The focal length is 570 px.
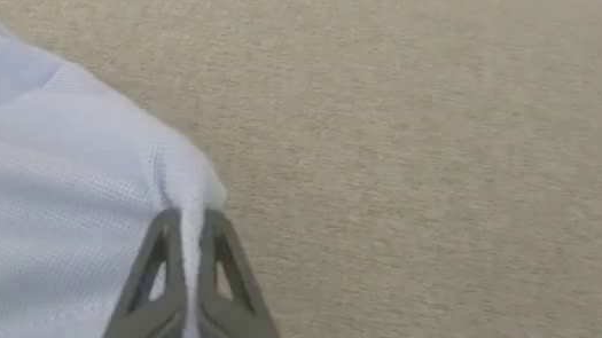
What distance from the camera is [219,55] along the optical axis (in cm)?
27.4

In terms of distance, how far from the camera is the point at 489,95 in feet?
0.981

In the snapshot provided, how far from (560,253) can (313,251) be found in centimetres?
10.4

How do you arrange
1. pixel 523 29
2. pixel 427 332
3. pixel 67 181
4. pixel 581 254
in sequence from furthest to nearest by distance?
1. pixel 523 29
2. pixel 581 254
3. pixel 427 332
4. pixel 67 181

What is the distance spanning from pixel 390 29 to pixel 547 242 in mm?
132

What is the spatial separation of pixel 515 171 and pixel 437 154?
0.036 metres

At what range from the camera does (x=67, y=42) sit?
25.6 centimetres

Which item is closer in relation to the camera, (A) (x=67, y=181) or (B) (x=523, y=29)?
(A) (x=67, y=181)

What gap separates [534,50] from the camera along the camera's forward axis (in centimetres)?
33.0

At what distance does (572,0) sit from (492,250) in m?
0.206

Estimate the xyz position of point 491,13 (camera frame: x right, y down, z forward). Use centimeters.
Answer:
(10.7, -8.9, 34.6)

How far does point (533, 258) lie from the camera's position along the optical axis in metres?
0.252

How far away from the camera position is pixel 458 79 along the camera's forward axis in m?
0.301

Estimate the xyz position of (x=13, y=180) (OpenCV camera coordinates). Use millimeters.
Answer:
(-63, 3, 116)

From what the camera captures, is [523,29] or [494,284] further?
[523,29]

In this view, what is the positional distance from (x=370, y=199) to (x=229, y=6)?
0.427 feet

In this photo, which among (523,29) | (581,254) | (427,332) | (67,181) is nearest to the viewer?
(67,181)

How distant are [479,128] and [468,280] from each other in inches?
3.15

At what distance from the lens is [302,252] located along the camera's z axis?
0.741 feet

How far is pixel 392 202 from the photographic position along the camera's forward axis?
24.9 centimetres

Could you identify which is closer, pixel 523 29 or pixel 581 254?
pixel 581 254

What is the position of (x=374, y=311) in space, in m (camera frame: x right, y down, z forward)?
(0.026, 0.053, 0.221)

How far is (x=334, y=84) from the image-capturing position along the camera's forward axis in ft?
0.917
